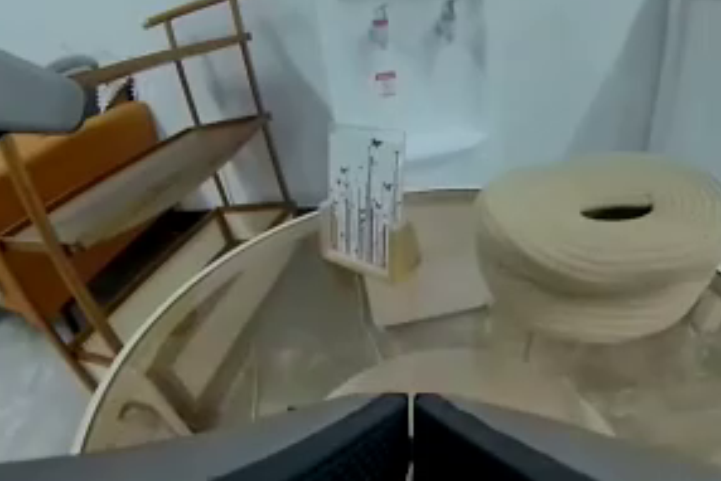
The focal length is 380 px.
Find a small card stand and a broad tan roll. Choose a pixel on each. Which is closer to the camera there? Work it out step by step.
Small card stand: at (364, 202), depth ≈ 36.4 cm
Broad tan roll: at (611, 237), depth ≈ 24.4 cm
Depths: 24.4 < 36.4
Answer: broad tan roll
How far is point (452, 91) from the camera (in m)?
0.65
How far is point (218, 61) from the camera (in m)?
1.02
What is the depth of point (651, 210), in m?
0.28
